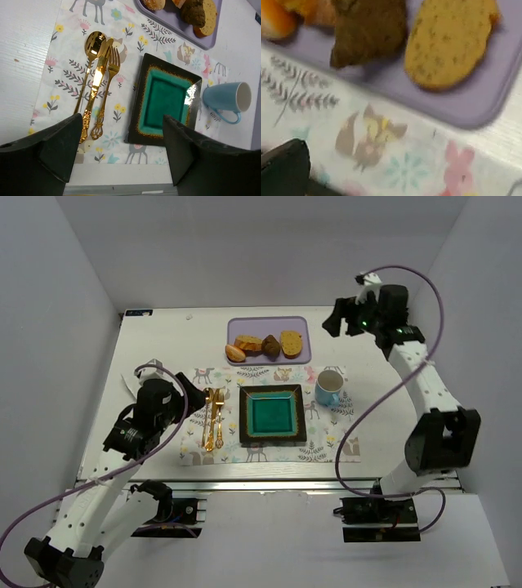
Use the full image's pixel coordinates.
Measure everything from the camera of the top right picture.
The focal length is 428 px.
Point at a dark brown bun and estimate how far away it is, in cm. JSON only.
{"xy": [370, 21], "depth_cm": 39.2}
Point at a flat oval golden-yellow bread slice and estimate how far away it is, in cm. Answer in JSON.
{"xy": [451, 31], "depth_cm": 40.4}
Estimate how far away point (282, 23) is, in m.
0.442
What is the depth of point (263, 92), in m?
0.462
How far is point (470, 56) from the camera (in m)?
0.394
